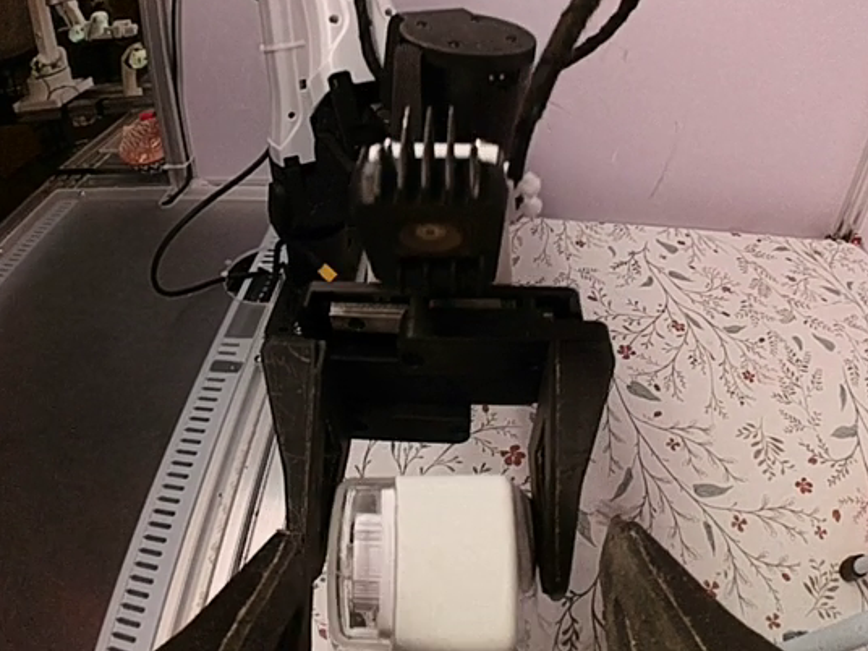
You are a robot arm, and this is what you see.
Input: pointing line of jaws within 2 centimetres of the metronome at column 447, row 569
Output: Yes.
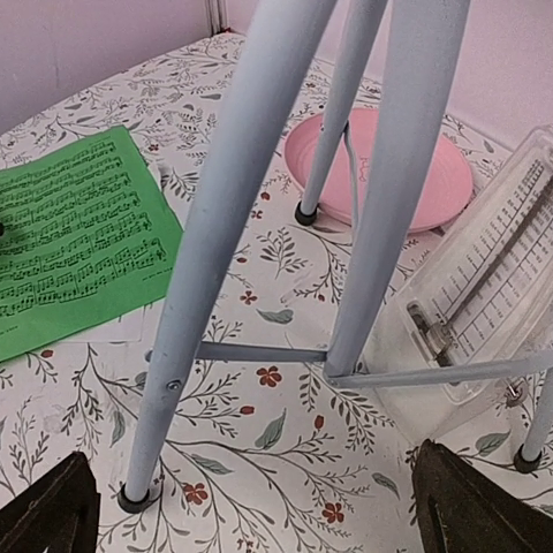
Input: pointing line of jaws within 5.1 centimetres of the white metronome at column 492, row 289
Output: No.
